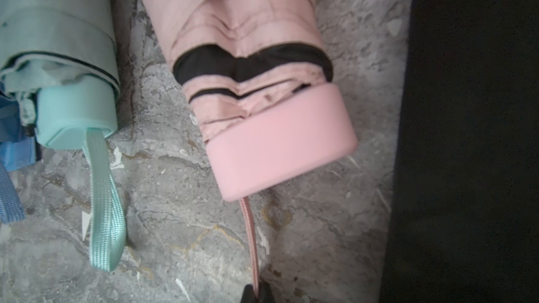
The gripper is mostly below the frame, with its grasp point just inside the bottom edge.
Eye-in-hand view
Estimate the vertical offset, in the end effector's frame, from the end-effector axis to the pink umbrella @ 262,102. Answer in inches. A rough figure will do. up by 3 in
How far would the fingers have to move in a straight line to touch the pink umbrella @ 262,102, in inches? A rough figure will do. 3 in
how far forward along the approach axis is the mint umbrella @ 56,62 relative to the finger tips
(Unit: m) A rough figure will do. 0.04 m
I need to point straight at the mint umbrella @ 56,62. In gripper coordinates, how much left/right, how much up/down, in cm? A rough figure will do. left by 9 cm, up by 9 cm
